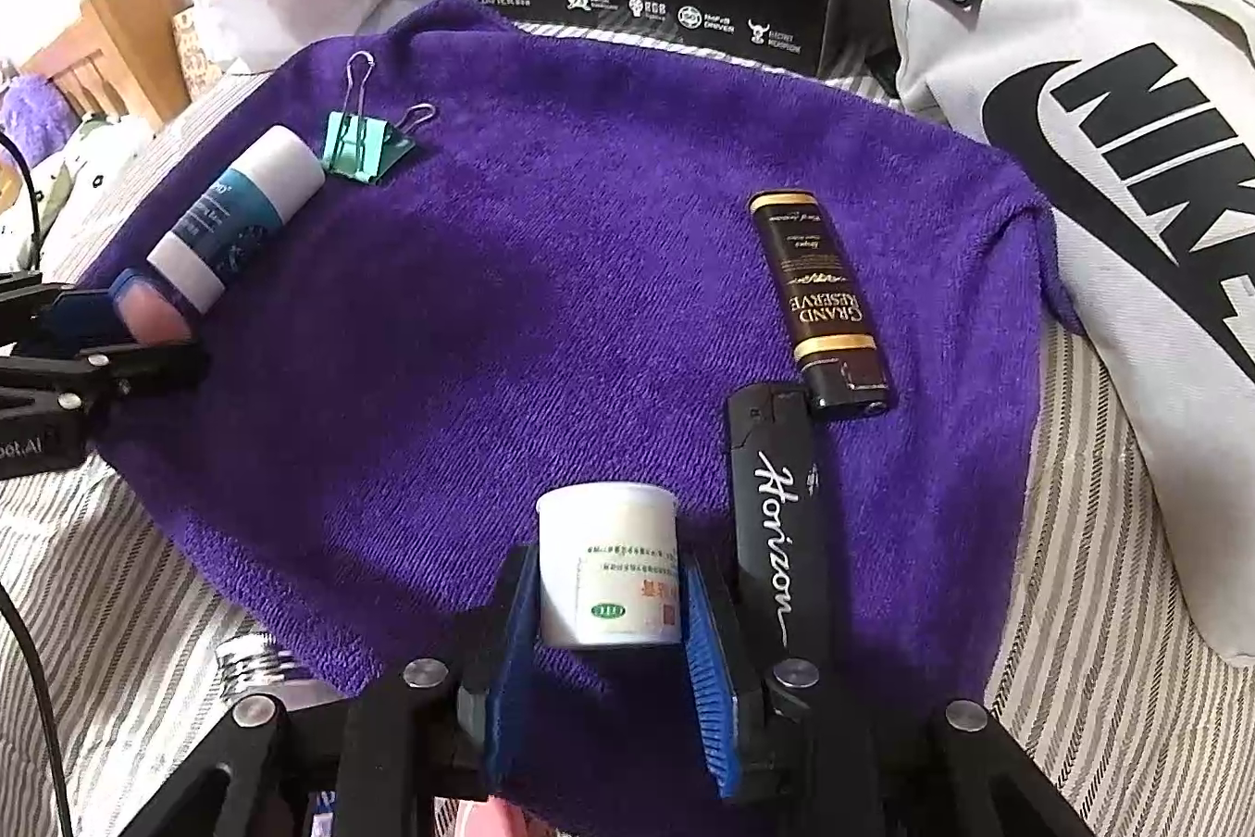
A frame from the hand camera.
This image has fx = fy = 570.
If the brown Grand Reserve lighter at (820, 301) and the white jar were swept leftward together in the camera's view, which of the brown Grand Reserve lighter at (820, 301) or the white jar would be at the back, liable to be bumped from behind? the brown Grand Reserve lighter
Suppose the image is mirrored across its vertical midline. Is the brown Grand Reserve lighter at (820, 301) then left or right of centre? left
